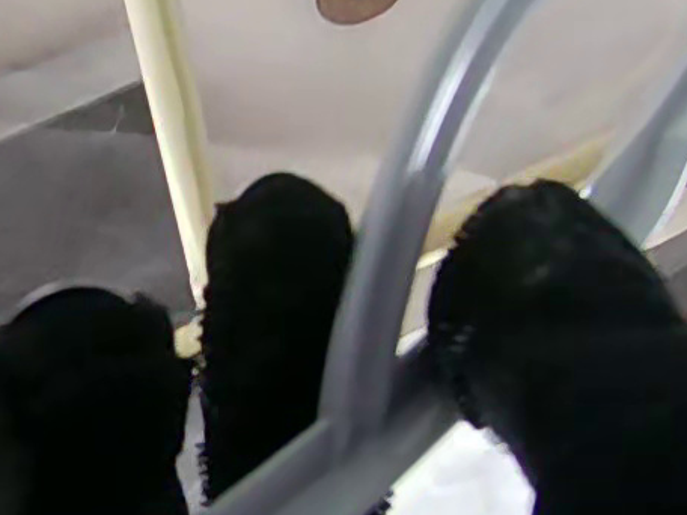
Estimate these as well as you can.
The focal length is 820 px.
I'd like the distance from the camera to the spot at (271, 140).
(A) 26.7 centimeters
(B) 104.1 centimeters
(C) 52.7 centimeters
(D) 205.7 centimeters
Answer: C
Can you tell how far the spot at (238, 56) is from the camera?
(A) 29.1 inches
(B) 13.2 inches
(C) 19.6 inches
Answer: C
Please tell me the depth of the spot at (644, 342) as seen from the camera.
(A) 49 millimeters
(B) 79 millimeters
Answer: B
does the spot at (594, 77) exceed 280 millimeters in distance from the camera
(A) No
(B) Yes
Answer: B
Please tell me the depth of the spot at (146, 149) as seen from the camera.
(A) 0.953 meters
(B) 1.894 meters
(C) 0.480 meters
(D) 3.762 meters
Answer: C
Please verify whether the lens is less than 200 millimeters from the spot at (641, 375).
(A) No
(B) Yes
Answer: B
